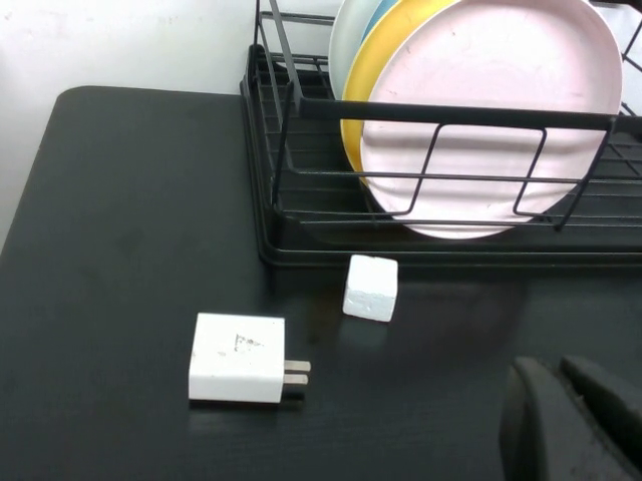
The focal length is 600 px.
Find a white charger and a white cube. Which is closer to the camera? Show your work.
White charger: at (238, 358), depth ≈ 34.4 cm
White cube: at (371, 287), depth ≈ 41.4 cm
Comparison: 34.4 < 41.4
Closer to the camera: white charger
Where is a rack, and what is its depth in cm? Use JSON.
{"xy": [300, 216], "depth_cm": 48.6}
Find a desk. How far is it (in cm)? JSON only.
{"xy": [131, 251], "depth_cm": 44.8}
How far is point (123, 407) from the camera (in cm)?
34.4
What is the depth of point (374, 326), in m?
0.419
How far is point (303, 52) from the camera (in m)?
0.701
